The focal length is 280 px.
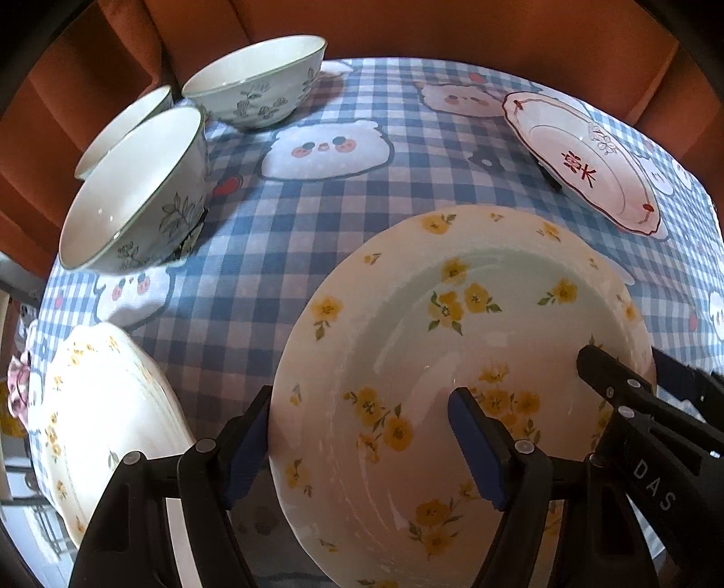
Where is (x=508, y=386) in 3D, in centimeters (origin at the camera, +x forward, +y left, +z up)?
(12.2, -7.1, -3.5)

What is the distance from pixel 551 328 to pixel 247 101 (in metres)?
0.242

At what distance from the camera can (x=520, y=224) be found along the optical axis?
0.384ft

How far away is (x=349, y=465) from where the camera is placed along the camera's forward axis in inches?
3.91

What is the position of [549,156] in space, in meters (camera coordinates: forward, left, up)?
(0.172, -0.159, 0.139)

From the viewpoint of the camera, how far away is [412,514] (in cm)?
10.4

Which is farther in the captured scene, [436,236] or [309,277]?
[309,277]

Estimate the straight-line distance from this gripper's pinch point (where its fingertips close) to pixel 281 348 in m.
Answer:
0.048

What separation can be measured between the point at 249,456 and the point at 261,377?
0.060 meters

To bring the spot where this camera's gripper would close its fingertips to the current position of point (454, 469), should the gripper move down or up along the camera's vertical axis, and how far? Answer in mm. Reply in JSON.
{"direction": "down", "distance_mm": 38}

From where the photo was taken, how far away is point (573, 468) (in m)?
0.060

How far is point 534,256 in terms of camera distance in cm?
11.3

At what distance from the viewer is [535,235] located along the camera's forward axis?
0.378 feet

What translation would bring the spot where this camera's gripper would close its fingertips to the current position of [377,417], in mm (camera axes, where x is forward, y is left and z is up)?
(-17, -6, -8)

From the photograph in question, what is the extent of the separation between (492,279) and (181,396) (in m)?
0.180

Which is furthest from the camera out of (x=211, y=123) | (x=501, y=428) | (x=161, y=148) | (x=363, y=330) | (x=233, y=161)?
(x=211, y=123)

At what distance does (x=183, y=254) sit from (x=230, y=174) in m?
0.075

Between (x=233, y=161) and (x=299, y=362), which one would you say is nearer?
(x=299, y=362)

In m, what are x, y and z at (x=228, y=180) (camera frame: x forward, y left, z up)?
(0.180, 0.106, 0.106)

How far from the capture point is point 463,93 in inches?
8.38

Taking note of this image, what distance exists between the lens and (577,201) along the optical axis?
164 mm

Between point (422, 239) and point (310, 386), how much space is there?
0.076 metres

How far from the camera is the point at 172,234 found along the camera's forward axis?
0.119m

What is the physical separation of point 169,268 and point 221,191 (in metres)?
0.070

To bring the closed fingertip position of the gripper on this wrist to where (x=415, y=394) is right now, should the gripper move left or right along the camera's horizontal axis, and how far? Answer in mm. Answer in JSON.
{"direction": "right", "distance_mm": 23}

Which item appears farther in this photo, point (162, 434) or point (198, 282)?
point (198, 282)

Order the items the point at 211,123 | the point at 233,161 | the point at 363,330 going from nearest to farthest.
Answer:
the point at 363,330 → the point at 233,161 → the point at 211,123
